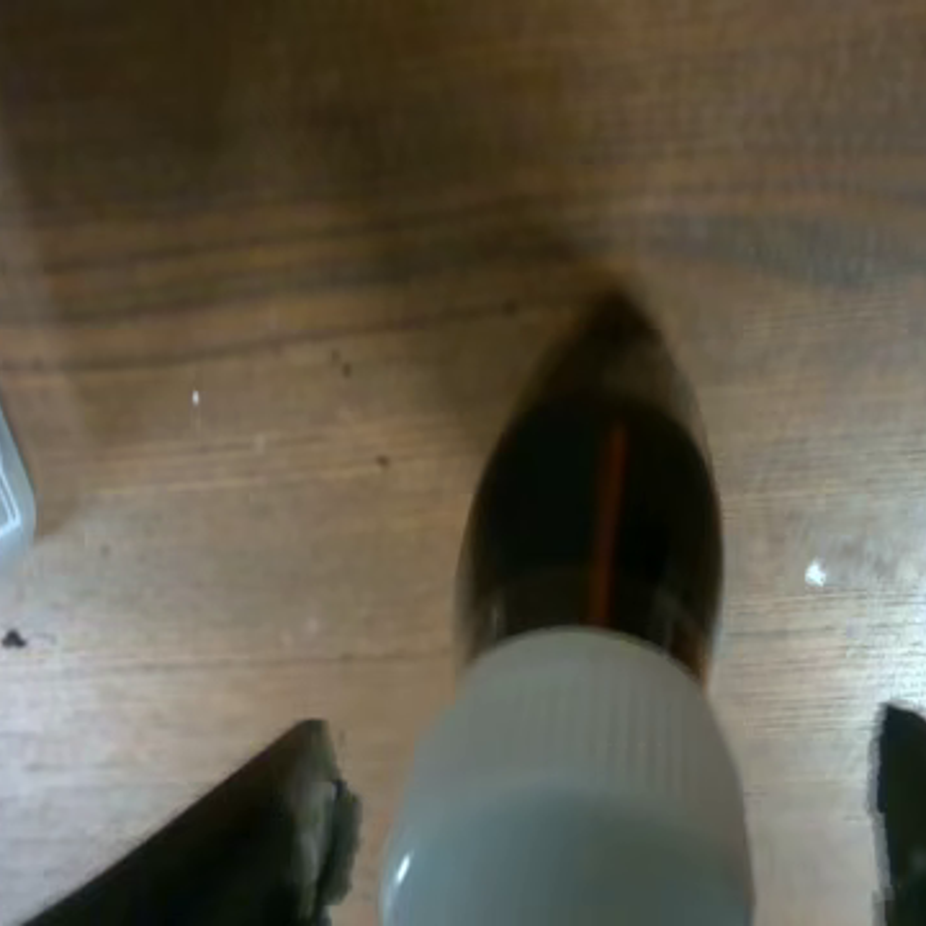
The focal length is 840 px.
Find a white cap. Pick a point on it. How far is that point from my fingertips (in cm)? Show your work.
Where the fingertips would meet: pixel (569, 767), depth ≈ 9.5 cm
White cap: pixel (569, 821), depth ≈ 6.0 cm
Forward = object depth - fingertip depth = 6.0 - 9.5 = -3.5 cm
Right of the fingertips ≈ 0.0 cm
Down from the fingertips ≈ -0.9 cm
Distance = sqrt(forward^2 + right^2 + down^2) = sqrt((-3.5)^2 + 0.0^2 + (-0.9)^2) = 3.6 cm
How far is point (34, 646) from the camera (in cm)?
19.4
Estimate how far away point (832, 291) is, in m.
0.154
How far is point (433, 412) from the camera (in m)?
0.167
